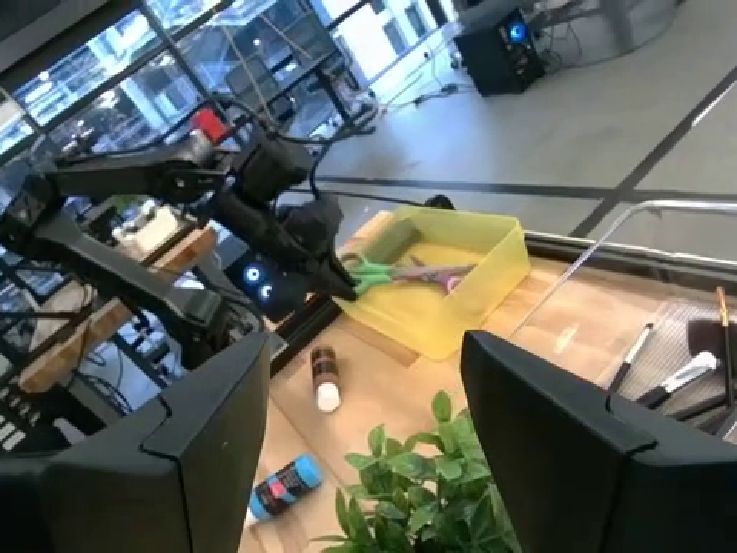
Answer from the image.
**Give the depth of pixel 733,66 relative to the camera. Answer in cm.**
roughly 236.0cm

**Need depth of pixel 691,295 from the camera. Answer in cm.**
roughly 47.0cm

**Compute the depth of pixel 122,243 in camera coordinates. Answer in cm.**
roughly 195.3cm

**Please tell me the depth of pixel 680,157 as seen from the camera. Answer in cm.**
roughly 205.6cm

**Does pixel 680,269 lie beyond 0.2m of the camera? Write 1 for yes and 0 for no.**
1

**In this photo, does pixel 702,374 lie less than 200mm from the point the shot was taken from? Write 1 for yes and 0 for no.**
0

